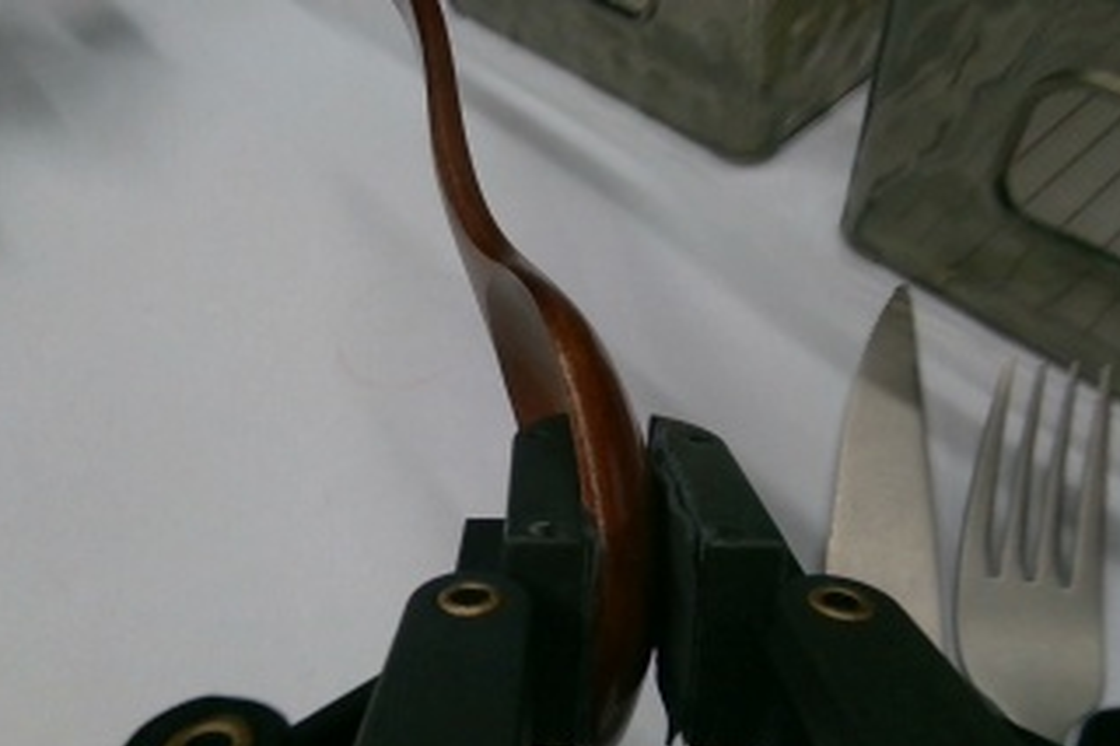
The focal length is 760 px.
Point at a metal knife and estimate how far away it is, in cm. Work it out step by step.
Location: (883, 544)
Edges: (836, 474), (924, 467)
Size in the image = sqrt((924 - 836)^2 + (474 - 467)^2) = 88 px
Physical size ≈ 1.7 cm
Depth = focal length * physical size / size in the image = 760 * 1.7 / 88 = 14.7 cm
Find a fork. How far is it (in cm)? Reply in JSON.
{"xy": [1027, 565], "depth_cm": 14.0}
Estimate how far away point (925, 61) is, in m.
0.14
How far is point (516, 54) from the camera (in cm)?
25.7
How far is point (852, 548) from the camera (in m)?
0.15
